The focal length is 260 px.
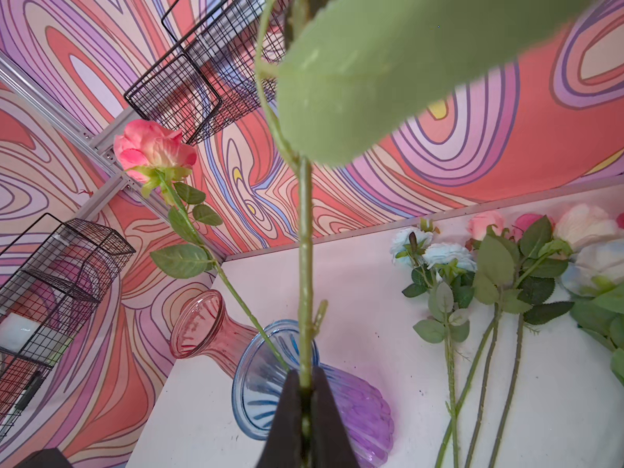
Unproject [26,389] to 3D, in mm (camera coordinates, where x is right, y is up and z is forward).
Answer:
(-495, -252, 433)

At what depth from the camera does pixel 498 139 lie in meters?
0.444

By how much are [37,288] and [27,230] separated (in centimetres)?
11.3

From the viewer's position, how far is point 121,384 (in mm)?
639

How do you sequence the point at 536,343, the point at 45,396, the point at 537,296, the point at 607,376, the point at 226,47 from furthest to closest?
the point at 45,396, the point at 226,47, the point at 537,296, the point at 536,343, the point at 607,376

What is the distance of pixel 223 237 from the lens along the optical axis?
85.0cm

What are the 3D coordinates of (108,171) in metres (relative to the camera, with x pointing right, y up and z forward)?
(-0.547, 0.156, 0.680)

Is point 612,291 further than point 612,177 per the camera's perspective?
No

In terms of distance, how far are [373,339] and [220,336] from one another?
25.3 centimetres

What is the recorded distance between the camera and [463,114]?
0.431 meters

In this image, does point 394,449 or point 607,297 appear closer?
point 607,297

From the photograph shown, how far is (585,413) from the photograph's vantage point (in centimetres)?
28.9

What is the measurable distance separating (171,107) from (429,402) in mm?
675

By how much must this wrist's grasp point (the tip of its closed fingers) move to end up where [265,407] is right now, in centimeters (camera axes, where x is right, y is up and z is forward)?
(-4.1, -11.1, 16.5)

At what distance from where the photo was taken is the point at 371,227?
0.644 meters

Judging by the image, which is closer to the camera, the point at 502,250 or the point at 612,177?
the point at 502,250

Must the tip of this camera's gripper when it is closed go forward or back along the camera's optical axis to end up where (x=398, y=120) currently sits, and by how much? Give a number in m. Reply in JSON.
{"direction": "back", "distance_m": 0.037}

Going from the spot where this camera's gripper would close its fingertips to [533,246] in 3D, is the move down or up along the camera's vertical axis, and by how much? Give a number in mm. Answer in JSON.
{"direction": "up", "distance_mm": 34}

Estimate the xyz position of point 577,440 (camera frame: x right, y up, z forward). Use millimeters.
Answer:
(272, -198, 280)

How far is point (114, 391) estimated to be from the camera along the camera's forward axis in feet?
2.052

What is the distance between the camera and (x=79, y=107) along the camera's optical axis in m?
0.594

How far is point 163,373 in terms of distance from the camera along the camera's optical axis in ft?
2.384

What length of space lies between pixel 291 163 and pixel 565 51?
480 mm

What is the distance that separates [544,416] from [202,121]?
0.685 metres

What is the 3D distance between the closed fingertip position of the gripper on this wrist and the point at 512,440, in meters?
0.351

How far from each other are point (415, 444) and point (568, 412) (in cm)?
16.8

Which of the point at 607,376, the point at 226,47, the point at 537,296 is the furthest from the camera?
the point at 226,47
